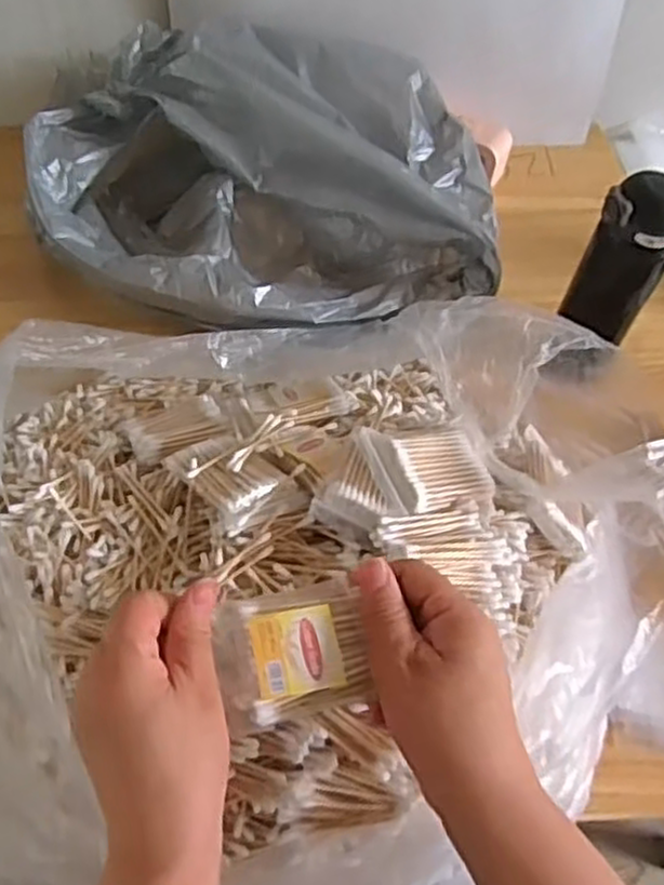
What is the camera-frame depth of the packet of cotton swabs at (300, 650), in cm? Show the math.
Edge pixels: (217, 672), (364, 645)
Real size across the view: about 7.5 cm
Size in the image = sqrt((364 - 217)^2 + (672 - 645)^2) = 149 px
Focal length: about 790 px
Depth = focal length * real size / size in the image = 790 * 7.5 / 149 = 39.8 cm
